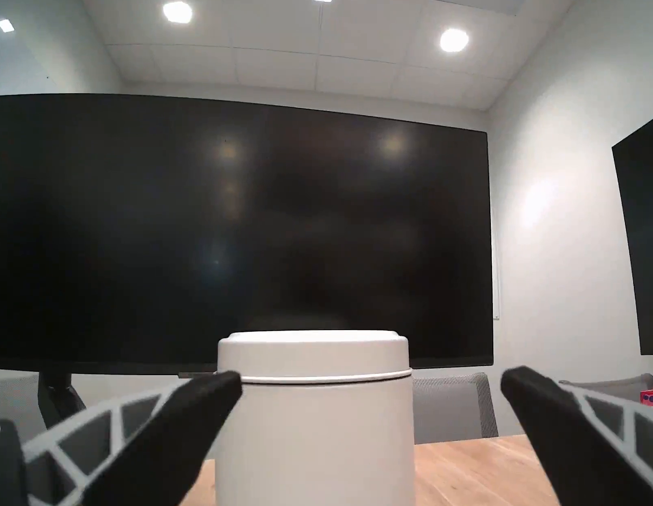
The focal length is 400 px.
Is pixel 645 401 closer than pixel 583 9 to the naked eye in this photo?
Yes

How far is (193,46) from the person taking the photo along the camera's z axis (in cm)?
283.3

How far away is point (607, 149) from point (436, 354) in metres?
1.933

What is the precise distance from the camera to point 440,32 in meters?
2.523

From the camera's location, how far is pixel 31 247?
18.69 inches

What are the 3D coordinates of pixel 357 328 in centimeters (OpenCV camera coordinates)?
(4.0, 10.0, 52.1)

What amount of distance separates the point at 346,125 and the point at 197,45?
2796 millimetres

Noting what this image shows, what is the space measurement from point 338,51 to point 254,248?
271.8 cm

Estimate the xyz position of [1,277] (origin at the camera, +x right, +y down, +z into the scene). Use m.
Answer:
(-0.408, 0.027, 0.464)

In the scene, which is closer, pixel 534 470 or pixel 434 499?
pixel 434 499

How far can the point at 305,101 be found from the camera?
10.740 ft

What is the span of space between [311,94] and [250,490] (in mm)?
3377

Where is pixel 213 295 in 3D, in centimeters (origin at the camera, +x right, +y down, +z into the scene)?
(-14.1, 5.2, 49.9)

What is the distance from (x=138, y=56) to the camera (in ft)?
9.670

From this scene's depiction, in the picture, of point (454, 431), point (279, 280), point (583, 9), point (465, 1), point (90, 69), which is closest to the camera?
point (279, 280)

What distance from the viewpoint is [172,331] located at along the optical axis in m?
0.487

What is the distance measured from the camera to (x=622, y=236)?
1680mm

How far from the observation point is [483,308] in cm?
54.9

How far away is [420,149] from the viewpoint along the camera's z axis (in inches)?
22.43

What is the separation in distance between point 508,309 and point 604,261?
106.3cm

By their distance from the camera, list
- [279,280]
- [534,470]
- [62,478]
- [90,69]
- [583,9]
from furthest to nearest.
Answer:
1. [90,69]
2. [583,9]
3. [534,470]
4. [279,280]
5. [62,478]

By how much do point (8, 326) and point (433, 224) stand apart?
57.2 cm

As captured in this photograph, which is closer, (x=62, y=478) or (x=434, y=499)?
(x=62, y=478)
